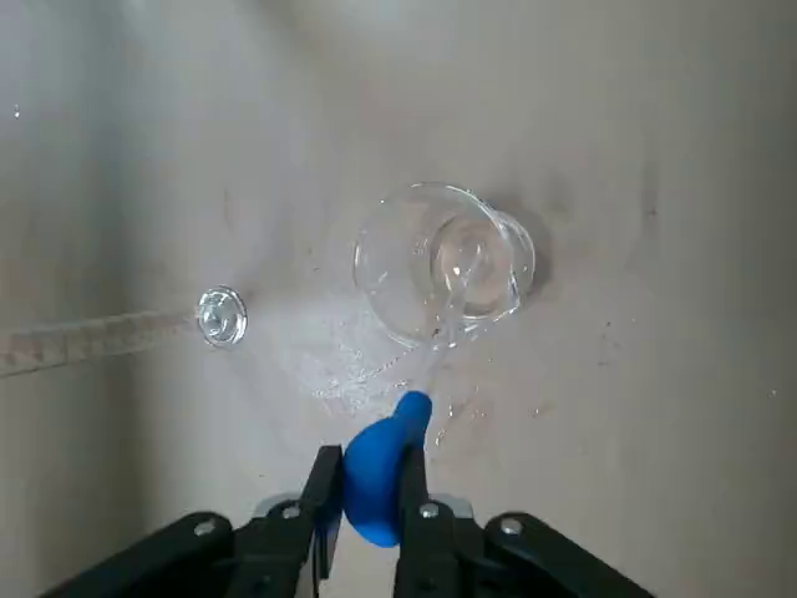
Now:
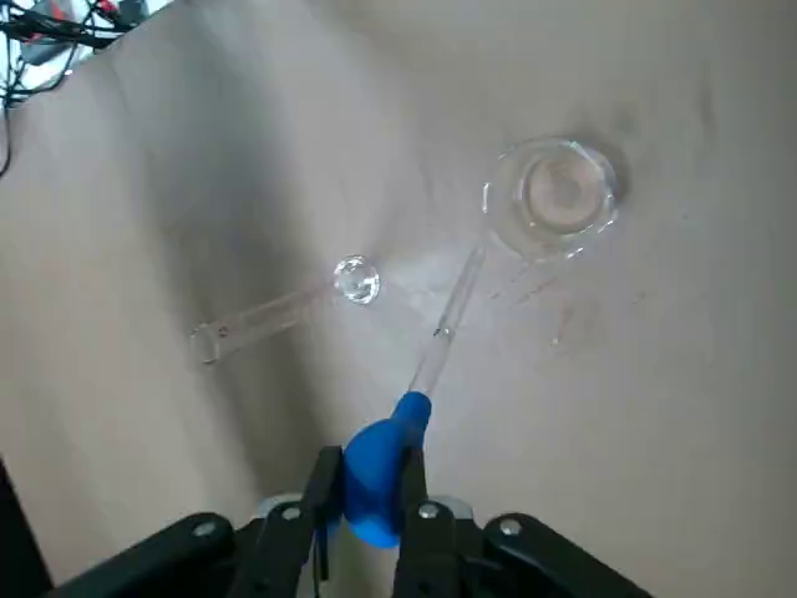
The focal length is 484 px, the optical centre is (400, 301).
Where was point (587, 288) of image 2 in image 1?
[483, 382]
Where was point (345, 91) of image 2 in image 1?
[249, 92]
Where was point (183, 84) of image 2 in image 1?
[67, 41]
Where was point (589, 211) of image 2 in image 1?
[500, 291]
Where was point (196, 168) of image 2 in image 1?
[63, 144]
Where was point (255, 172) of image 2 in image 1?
[131, 164]
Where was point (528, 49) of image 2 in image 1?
[461, 88]
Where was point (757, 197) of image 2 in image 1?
[688, 315]
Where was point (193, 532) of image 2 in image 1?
on the gripper
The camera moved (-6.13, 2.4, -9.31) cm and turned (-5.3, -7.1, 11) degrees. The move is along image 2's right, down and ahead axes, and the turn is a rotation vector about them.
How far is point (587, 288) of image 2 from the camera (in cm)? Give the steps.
Match in image 1: (483, 382)
Lens distortion: small
Corrected for the turn = (483, 382) rotated by (5.3, 7.1, -11) degrees = (555, 315)
Shift in x = 555 - 587 = -32 px
Pixels from centre = 555 - 400 = 155 px
Depth = (focal length * move right - pixels from centre * move ahead) / shift = (484 * (-6.13) - 155 * (-9.31)) / (-32) = (-2966.92 - (-1443.05)) / (-32) = -1523.87 / (-32) = 47.6 cm
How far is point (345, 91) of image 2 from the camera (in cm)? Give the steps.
Match in image 1: (249, 92)
Lens distortion: small
Corrected for the turn = (249, 92) rotated by (5.3, 7.1, -11) degrees = (266, 73)
Shift in x = 266 - 345 = -79 px
Pixels from centre = 266 - 400 = -134 px
Depth = (focal length * move right - pixels from centre * move ahead) / shift = (484 * (-6.13) - (-134) * (-9.31)) / (-79) = (-2966.92 - 1247.54) / (-79) = -4214.46 / (-79) = 53.3 cm
